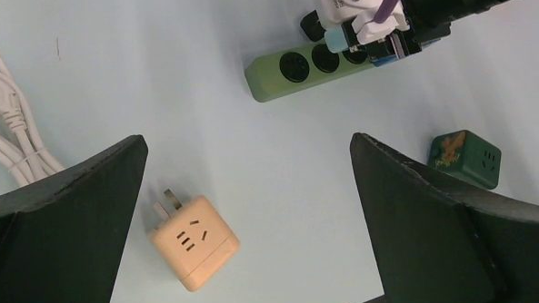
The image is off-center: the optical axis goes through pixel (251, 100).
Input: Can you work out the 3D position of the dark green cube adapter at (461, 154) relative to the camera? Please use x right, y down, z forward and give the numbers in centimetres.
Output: 25.0, 6.5, 42.0
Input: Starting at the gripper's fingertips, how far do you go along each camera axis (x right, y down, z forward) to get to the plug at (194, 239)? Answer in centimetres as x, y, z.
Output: -4.5, 9.8, 14.5
